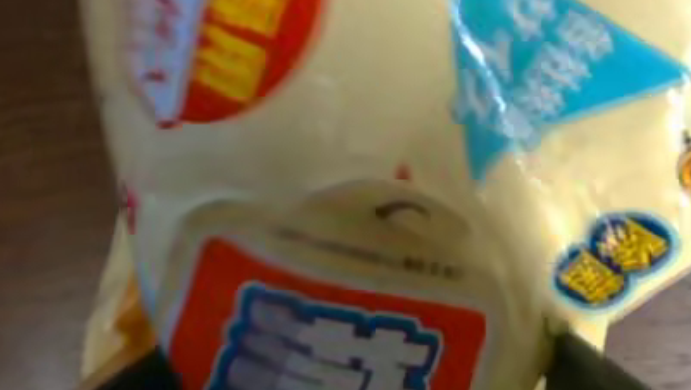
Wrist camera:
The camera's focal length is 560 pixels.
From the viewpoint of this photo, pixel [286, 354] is 3.0 inches away.
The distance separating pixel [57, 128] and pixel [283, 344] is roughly 3.7 inches.
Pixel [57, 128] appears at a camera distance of 5.4 inches.
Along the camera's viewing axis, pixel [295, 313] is 3.0 inches out.
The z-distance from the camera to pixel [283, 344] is 3.0 inches.
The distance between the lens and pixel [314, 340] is 3.0 inches.
